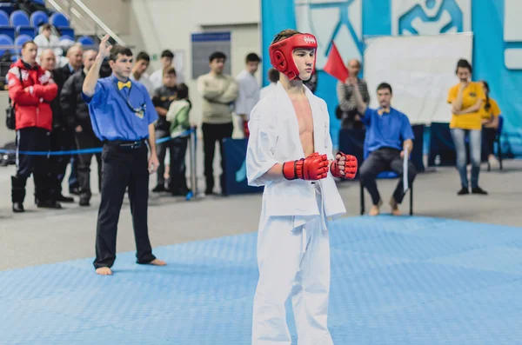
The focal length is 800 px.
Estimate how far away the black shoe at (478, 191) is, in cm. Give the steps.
Opposite edges: (471, 190), (487, 192)
True span across the view: about 21.5 cm
Span in the image = sqrt((487 - 471)^2 + (192 - 190)^2) = 16 px
Depth = focal length * true span / span in the image = 800 * 21.5 / 16 = 1075.0 cm
